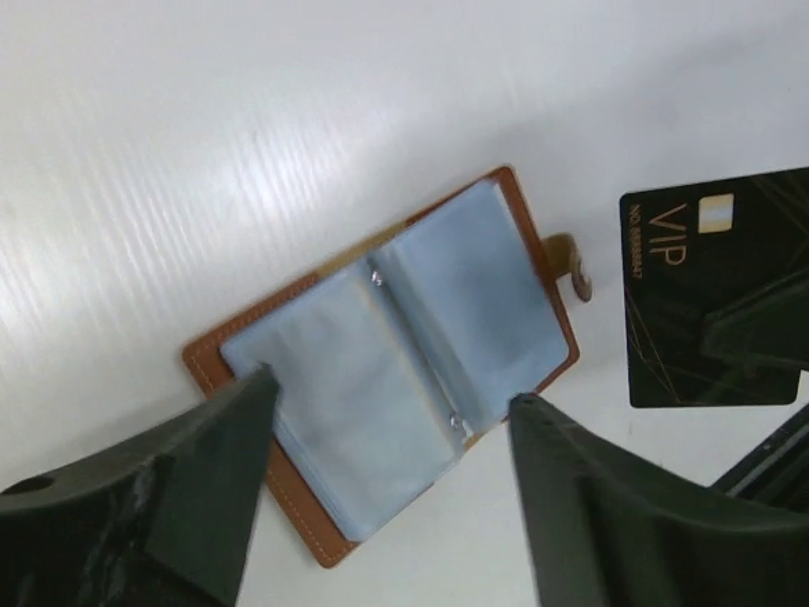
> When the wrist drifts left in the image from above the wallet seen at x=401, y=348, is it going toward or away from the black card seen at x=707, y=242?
away from
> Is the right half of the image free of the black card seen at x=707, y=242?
no
